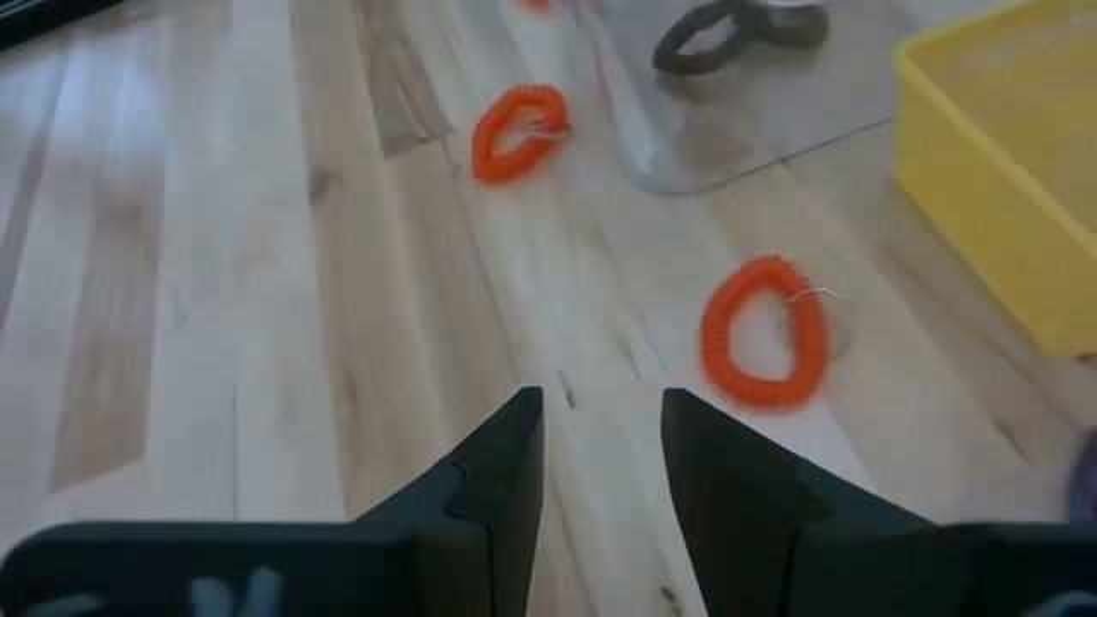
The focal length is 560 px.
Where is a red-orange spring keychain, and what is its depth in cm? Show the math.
Position in the image: (779, 395)
Edges: (701, 333), (827, 333)
Apparent size = 827 - 701 = 126 px
Physical size ≈ 4.2 cm
Distance from the camera = focal length * physical size / apparent size = 560 * 4.2 / 126 = 18.7 cm
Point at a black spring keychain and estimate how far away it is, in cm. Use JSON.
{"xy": [794, 28], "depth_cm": 25.6}
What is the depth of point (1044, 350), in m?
0.180
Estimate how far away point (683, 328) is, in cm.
21.3
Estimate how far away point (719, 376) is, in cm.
19.7
